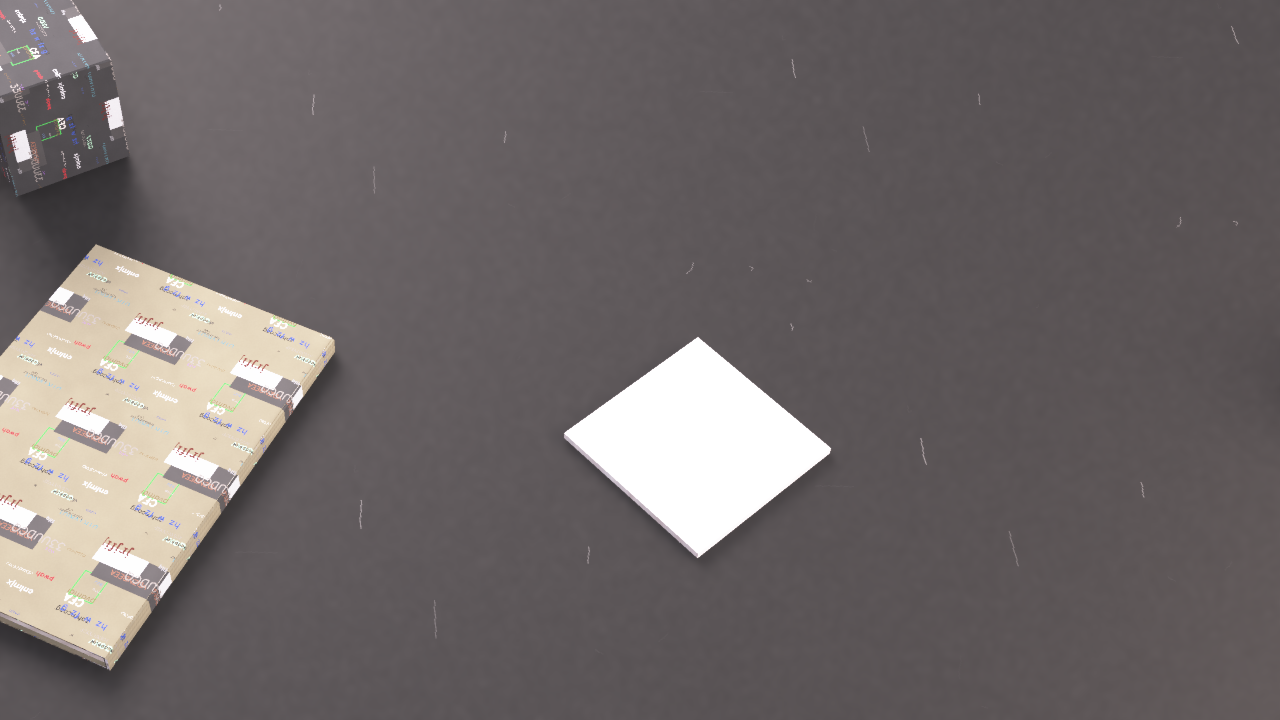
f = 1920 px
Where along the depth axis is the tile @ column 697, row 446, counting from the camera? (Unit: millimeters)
969 mm
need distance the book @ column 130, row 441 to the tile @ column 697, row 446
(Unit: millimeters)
280 mm
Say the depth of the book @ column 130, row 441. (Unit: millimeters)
938 mm
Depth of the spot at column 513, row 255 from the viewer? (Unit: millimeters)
1045 mm
